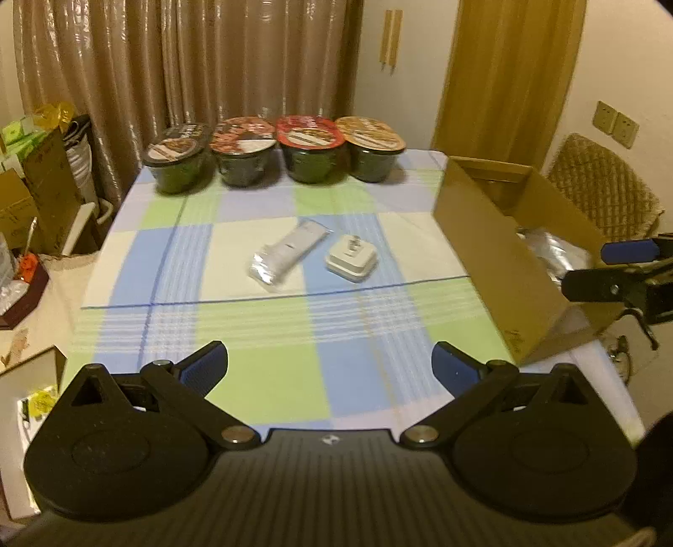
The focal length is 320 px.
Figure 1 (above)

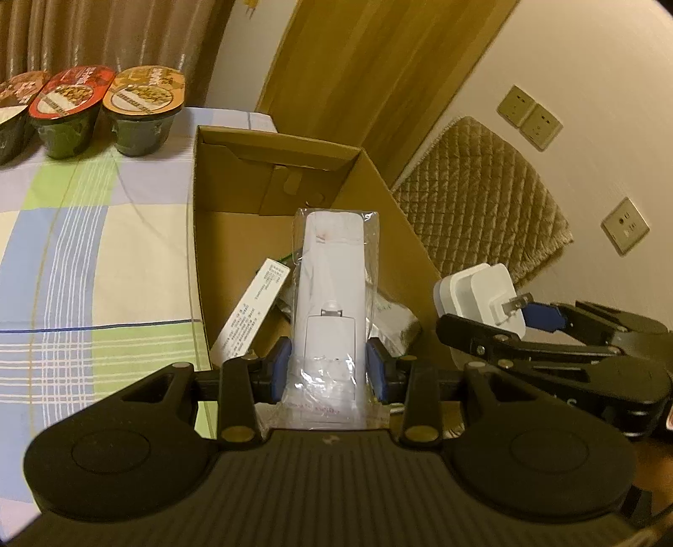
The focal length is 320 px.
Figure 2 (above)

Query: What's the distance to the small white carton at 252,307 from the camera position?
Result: 25.4 cm
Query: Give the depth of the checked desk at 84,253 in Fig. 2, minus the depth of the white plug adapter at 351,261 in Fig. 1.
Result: -15.1 cm
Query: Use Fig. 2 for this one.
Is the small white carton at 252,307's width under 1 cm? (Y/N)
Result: N
